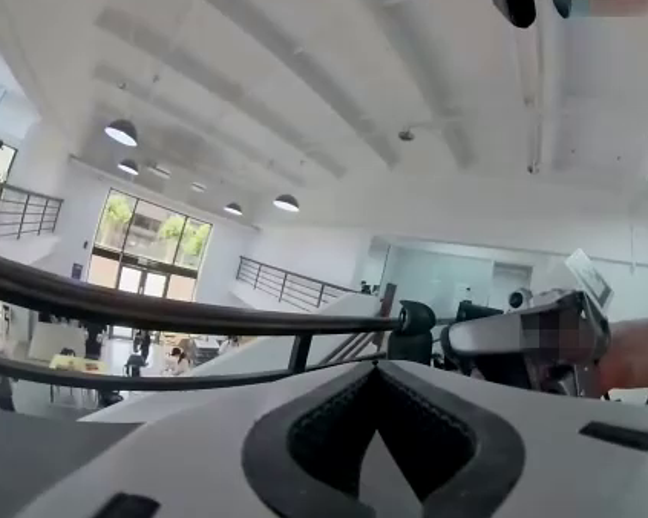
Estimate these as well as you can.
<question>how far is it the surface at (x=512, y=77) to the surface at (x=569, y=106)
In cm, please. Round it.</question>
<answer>66 cm.</answer>
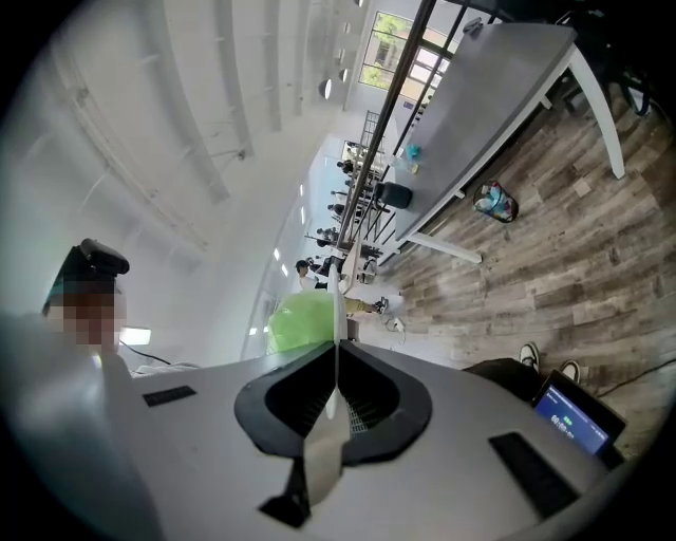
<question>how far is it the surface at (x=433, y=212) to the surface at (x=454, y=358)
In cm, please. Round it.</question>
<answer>104 cm.</answer>
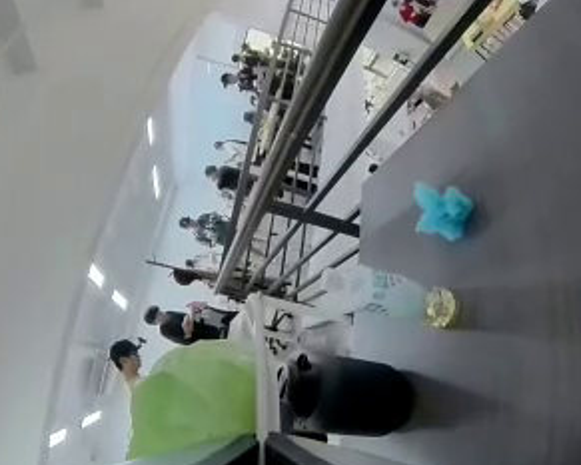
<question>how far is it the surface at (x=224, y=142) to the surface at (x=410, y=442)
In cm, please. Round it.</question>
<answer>458 cm.</answer>
